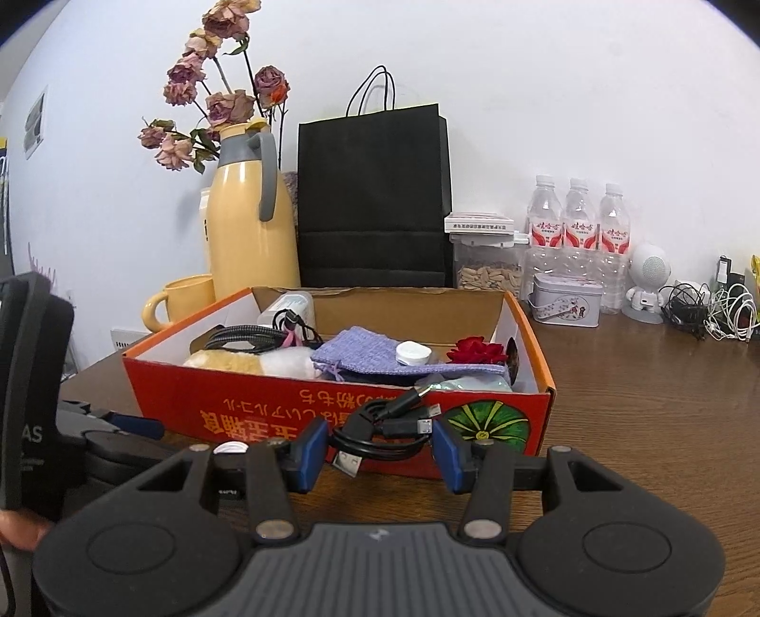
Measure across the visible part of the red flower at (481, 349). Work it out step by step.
Physical span ~ 4.9 cm
Edges: (452, 349), (504, 350)
Span in the image = sqrt((504 - 452)**2 + (350 - 349)**2) = 52 px
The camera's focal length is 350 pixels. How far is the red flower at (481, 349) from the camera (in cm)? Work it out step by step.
Depth = focal length * physical span / span in the image = 350 * 4.9 / 52 = 33.0 cm
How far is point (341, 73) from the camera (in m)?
0.54
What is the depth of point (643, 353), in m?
0.37
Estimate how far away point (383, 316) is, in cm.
41.9
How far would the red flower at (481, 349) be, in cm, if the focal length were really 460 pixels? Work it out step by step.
Depth = focal length * physical span / span in the image = 460 * 4.9 / 52 = 43.3 cm
